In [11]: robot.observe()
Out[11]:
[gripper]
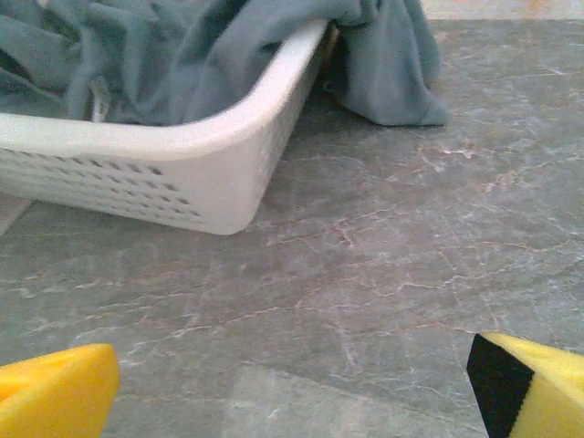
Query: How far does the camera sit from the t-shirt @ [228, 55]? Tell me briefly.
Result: Roughly 6.9 inches from the viewpoint.
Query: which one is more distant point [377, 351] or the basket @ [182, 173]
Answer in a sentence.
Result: Point [377, 351] is further.
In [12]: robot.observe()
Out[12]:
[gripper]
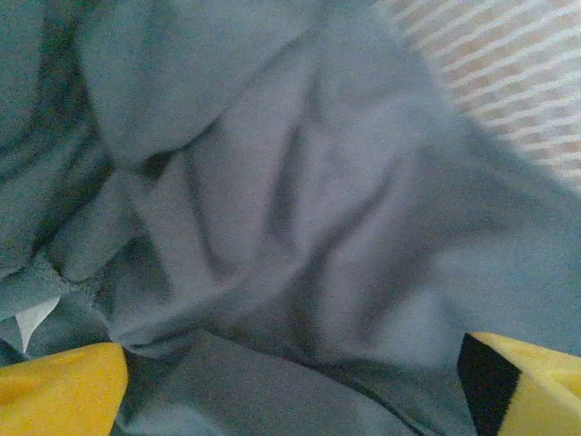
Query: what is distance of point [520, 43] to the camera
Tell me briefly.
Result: Somewhere near 7.2 inches.
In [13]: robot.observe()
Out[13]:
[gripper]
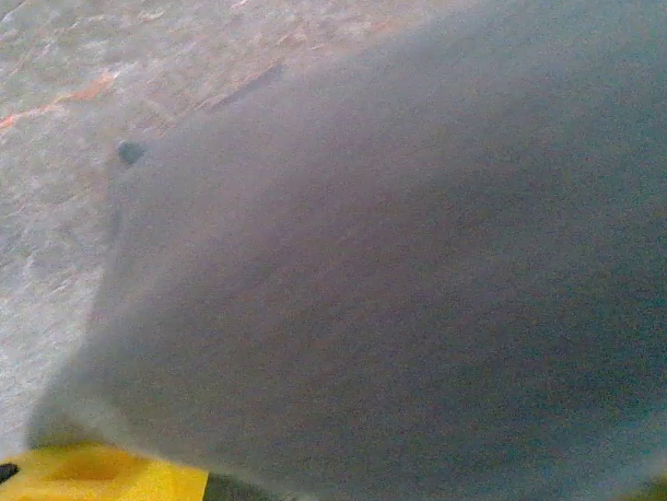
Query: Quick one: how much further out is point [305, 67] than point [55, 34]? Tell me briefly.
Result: Something like 2.2 inches.
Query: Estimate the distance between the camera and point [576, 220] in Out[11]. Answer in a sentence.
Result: It's 8.0 inches away.
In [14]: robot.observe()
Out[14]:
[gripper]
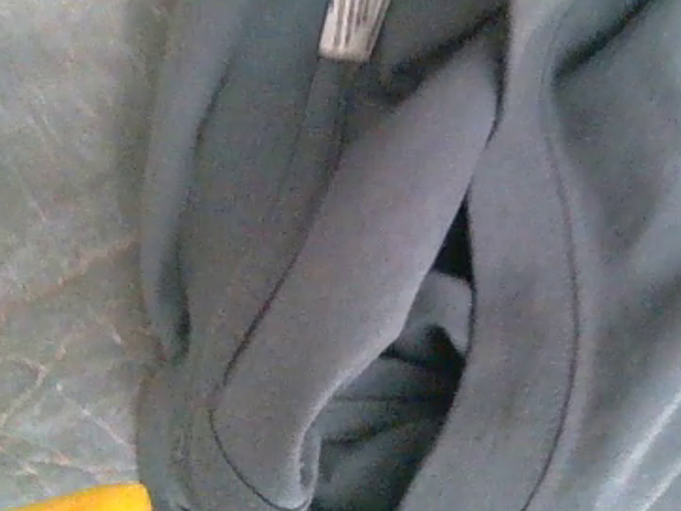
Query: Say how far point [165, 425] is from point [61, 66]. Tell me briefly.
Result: approx 3.3 inches
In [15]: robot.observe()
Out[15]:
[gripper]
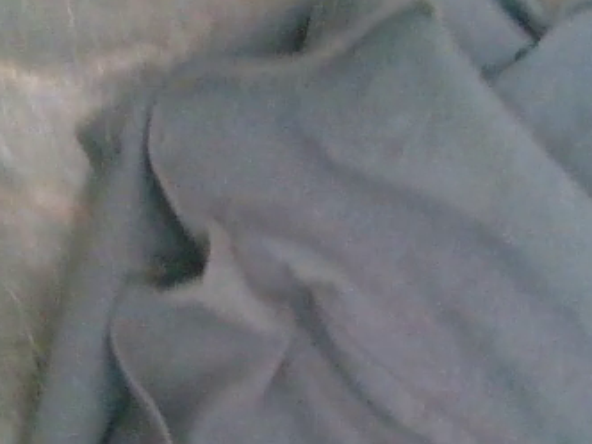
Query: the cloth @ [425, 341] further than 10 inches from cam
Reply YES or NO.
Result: NO
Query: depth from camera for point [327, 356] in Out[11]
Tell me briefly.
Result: Depth: 6.7 inches.
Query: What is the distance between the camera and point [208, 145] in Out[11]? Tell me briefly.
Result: Somewhere near 4.7 inches.
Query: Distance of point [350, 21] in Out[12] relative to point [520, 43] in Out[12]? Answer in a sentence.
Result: It comes to 3.7 inches.
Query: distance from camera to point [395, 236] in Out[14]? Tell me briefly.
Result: Somewhere near 5.8 inches.
